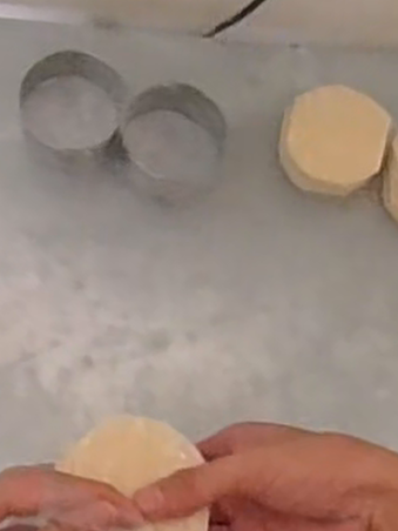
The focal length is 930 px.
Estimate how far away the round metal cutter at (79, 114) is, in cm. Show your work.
Opposite edges: (70, 50), (70, 165)
Physical span across the line of sight ≈ 9.1 cm
Span in pixels = 165 − 50 = 115 px
Depth = focal length × physical span / span in pixels = 930 × 9.1 / 115 = 73.6 cm
